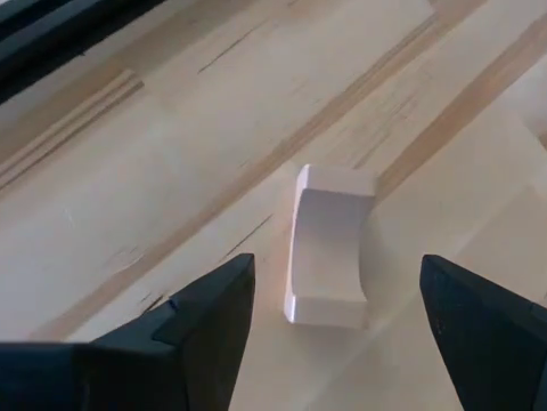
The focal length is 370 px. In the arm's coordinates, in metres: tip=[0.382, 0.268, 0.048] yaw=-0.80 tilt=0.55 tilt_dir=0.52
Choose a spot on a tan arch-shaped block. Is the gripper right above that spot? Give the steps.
Tan arch-shaped block: pixel (329, 257)
Spot straight below the gripper: (318, 275)
Error right in the picture ≈ 0.006 m
Error up in the picture ≈ 0.008 m
Picture right, in the arm's axes = (cos(yaw), sin(yaw)) = (cos(-0.80), sin(-0.80)) = (0.697, -0.717)
Picture up, in the arm's axes = (-sin(yaw), cos(yaw)) = (0.717, 0.697)
Move = error right × picture right + error up × picture up = 0.006 × (0.697, -0.717) + 0.008 × (0.717, 0.697) = (0.010, 0.001) m
Goal = tip + move = (0.382, 0.268) + (0.010, 0.001) = (0.392, 0.269) m
Distance to move = √(0.010² + 0.001²) = 0.010 m
Lined up (within 0.02 m)? 0.010 < 0.02, so yes
